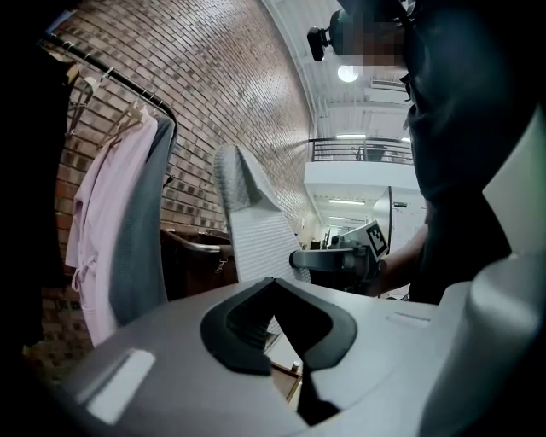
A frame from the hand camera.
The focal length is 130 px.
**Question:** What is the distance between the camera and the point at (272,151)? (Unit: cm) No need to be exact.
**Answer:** 155 centimetres.

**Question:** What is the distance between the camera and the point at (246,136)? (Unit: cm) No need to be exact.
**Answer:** 108 centimetres.

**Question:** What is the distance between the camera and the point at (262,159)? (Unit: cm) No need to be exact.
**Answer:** 136 centimetres.

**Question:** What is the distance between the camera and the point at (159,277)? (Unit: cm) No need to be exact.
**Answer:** 22 centimetres.

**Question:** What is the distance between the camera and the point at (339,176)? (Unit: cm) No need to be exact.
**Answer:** 273 centimetres.

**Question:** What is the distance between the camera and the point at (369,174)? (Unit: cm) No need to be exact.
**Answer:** 244 centimetres.

